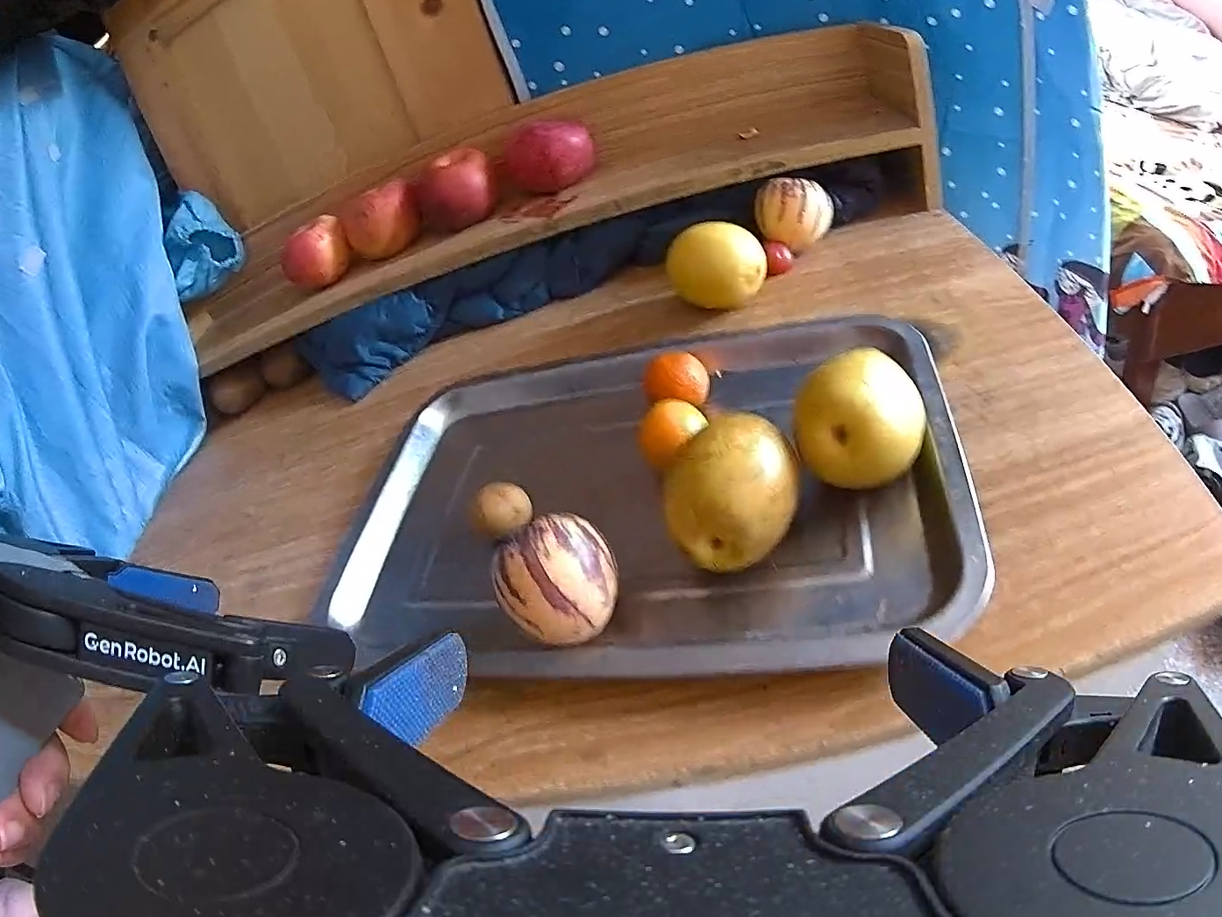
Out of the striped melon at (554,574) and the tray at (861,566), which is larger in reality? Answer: the tray
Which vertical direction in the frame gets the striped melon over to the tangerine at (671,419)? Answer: up
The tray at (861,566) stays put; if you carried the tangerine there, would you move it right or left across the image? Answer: right
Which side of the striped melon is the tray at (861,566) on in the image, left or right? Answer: right
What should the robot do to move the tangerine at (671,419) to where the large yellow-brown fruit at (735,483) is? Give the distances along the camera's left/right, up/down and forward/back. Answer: right: 0.9 inches, then down: 1.1 inches, then back: 2.4 inches
